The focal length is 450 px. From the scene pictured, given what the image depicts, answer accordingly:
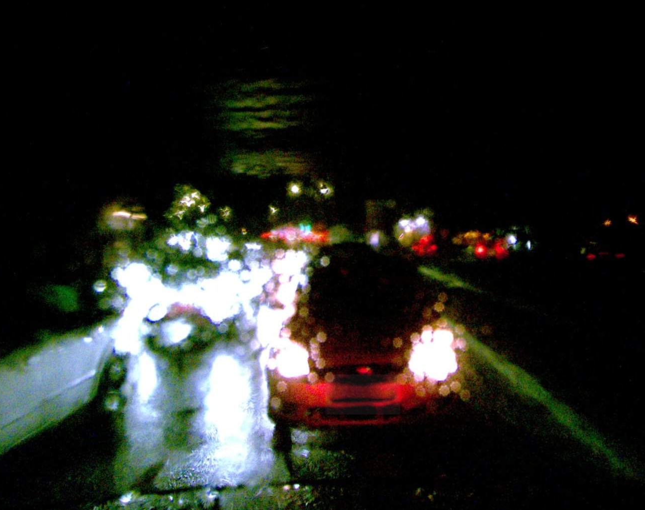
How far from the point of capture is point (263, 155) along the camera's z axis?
58.0ft

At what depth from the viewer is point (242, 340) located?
8.53 m

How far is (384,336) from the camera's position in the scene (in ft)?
13.4

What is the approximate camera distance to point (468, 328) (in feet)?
25.4

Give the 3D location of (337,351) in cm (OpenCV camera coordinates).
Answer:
(14, 79, 377)

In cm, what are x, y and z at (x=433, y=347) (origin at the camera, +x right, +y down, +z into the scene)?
(96, 79, 383)

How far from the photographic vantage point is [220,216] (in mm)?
77062

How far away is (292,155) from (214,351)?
1099 cm

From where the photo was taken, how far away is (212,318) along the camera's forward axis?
849cm

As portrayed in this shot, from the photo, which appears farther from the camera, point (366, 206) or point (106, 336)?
point (366, 206)

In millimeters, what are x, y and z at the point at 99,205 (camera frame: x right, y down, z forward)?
(-10292, -2308, 22224)

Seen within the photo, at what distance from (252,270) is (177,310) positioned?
128 inches

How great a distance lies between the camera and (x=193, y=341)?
27.7 ft

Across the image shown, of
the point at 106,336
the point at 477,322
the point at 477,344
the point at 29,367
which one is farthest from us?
the point at 477,322

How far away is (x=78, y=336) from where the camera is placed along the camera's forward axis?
417 cm

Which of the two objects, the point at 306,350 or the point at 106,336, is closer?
the point at 306,350

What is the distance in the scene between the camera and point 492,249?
2946 centimetres

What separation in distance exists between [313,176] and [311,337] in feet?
63.8

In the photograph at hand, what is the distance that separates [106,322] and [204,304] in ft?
12.5

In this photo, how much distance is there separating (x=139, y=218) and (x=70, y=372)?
23.4 m

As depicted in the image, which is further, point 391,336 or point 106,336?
point 106,336

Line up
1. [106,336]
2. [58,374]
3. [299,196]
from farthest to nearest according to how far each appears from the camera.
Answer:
[299,196], [106,336], [58,374]

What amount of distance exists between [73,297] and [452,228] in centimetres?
7183
